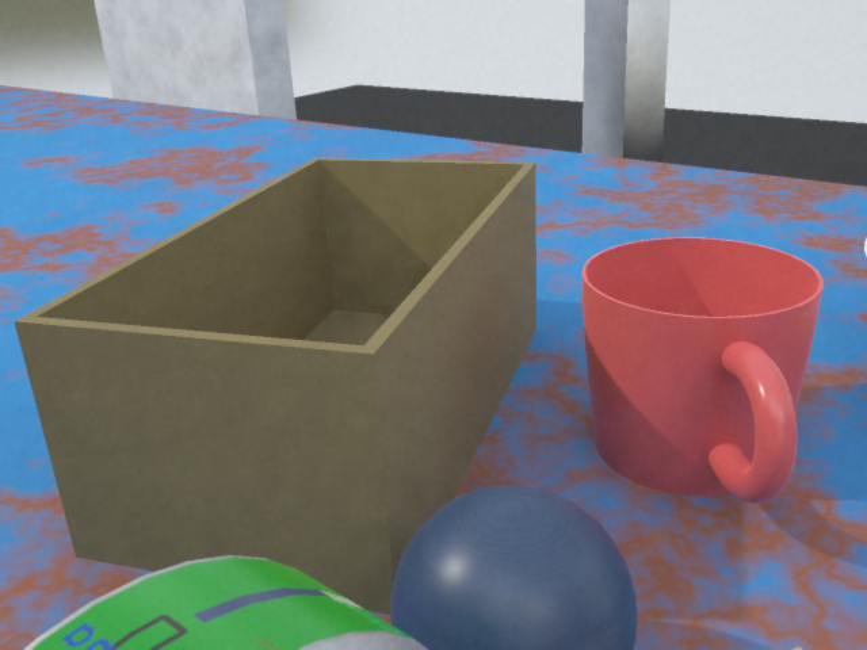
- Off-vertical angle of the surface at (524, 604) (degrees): 40
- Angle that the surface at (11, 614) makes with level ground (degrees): 0
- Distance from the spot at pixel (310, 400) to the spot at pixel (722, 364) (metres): 0.118
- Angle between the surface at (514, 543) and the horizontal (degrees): 23
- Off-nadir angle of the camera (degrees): 67
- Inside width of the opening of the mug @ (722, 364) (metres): 0.070
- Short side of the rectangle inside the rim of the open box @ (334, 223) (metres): 0.093
